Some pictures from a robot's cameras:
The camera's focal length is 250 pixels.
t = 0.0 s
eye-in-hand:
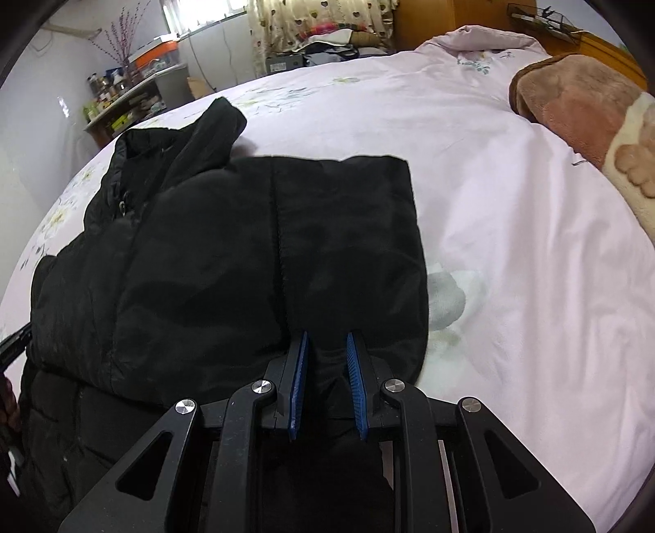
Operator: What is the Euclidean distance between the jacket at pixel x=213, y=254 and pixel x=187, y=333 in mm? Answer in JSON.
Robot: {"estimate_mm": 47}
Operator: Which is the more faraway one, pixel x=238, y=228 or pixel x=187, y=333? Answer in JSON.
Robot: {"estimate": "pixel x=238, y=228"}
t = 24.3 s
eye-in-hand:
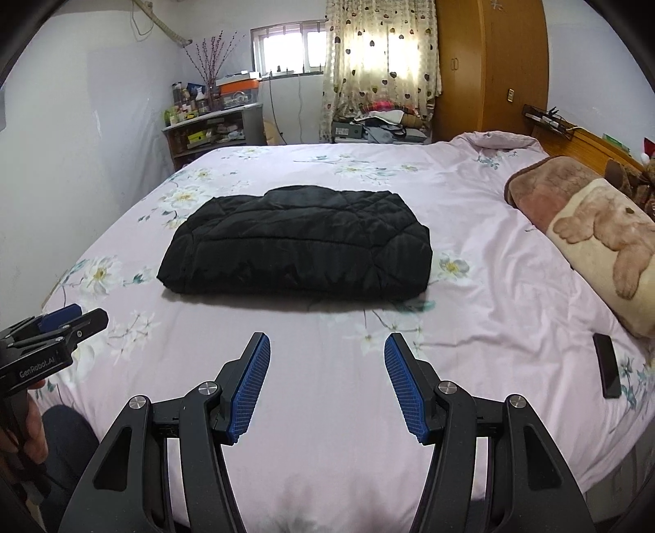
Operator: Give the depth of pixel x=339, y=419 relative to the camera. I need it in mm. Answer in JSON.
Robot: {"estimate_mm": 272}
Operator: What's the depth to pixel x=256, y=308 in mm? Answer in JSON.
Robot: {"estimate_mm": 408}
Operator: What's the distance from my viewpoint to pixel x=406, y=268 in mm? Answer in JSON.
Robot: {"estimate_mm": 384}
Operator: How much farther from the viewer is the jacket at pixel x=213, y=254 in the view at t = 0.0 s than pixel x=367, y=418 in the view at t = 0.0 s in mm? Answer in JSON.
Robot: {"estimate_mm": 67}
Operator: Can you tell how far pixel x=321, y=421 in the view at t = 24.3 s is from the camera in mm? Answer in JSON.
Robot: {"estimate_mm": 271}
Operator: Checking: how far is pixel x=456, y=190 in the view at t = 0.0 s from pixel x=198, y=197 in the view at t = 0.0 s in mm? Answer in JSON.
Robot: {"estimate_mm": 208}
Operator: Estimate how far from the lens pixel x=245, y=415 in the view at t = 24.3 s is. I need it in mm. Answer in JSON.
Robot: {"estimate_mm": 74}
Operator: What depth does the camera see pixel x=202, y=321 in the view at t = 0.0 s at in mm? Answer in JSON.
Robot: {"estimate_mm": 123}
